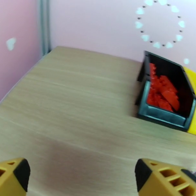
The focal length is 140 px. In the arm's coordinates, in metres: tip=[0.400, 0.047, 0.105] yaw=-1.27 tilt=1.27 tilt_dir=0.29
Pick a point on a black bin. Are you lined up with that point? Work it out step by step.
Black bin: pixel (161, 117)
Where the gripper would land if it went straight down: (79, 186)
Offset right in the image ≈ 0.143 m
Offset up in the image ≈ 0.096 m
Image right, in the arm's axes = (cos(yaw), sin(yaw)) = (cos(-1.27), sin(-1.27)) = (0.296, -0.955)
Image up, in the arm's axes = (-sin(yaw), cos(yaw)) = (0.955, 0.296)
Move = offset right * image right + offset up * image up = 0.143 * (0.296, -0.955) + 0.096 * (0.955, 0.296) = (0.134, -0.108) m
Target = tip + move = (0.400, 0.047) + (0.134, -0.108) = (0.534, -0.061) m
Distance to move = sqrt(0.134^2 + (-0.108)^2) = 0.172 m
Lined up (within 0.02 m)? 0.172 >= 0.02, so no
